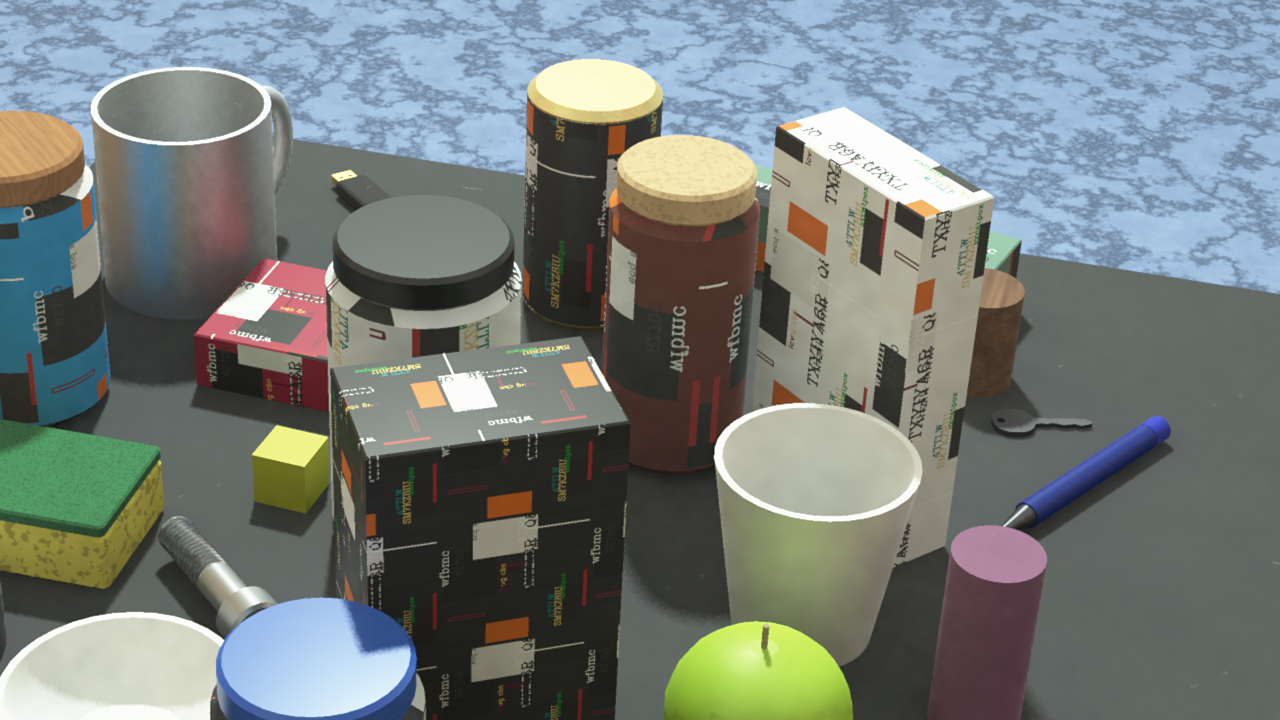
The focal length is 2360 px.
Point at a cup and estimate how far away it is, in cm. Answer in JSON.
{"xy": [809, 553], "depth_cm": 92.0}
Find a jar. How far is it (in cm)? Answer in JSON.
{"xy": [680, 296], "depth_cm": 102.1}
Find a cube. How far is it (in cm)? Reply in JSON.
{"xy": [290, 469], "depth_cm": 103.0}
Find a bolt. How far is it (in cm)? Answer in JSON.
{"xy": [212, 575], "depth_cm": 96.8}
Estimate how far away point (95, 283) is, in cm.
107.2
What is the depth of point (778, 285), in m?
1.02
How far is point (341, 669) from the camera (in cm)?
78.5
